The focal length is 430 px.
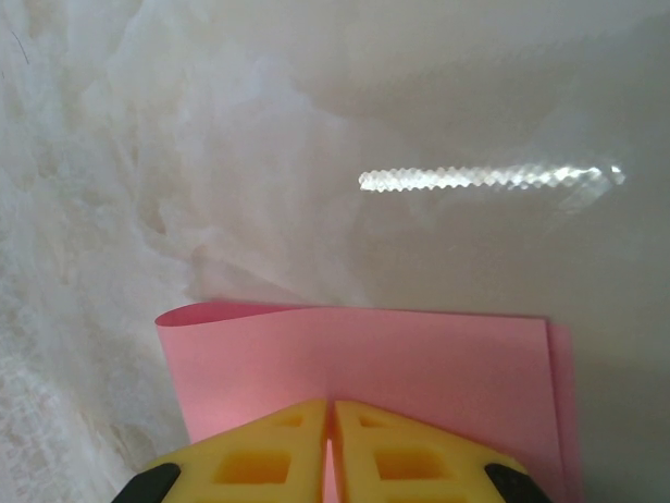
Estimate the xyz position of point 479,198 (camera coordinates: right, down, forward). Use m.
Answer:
(0.021, -0.008, 0.063)

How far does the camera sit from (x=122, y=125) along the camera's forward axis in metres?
0.119

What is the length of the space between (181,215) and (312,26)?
0.060m

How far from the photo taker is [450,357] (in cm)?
7.1

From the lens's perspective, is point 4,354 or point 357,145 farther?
point 4,354

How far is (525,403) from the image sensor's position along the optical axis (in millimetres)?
65

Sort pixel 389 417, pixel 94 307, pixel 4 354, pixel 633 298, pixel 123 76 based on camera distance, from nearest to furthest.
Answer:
1. pixel 633 298
2. pixel 389 417
3. pixel 123 76
4. pixel 94 307
5. pixel 4 354

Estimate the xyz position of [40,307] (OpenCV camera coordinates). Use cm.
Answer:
(-14.4, 2.7, 20.5)

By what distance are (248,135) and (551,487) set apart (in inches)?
3.29

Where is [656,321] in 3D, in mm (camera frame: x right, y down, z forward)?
(40, 9, 53)

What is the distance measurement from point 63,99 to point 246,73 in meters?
0.088

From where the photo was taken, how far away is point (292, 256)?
90mm

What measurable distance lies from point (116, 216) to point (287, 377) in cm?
8.0

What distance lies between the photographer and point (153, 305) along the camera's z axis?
5.23 inches

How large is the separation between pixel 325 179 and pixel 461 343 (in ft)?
0.123

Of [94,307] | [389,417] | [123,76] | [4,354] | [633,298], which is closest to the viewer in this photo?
[633,298]

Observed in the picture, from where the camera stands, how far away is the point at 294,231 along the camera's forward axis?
8.8 cm

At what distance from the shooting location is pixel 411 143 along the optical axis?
0.068 m

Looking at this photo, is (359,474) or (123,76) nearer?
(359,474)

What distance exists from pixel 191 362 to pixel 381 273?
66 mm

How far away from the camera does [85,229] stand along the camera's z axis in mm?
151

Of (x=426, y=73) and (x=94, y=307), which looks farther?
(x=94, y=307)

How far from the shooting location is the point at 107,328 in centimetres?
16.0
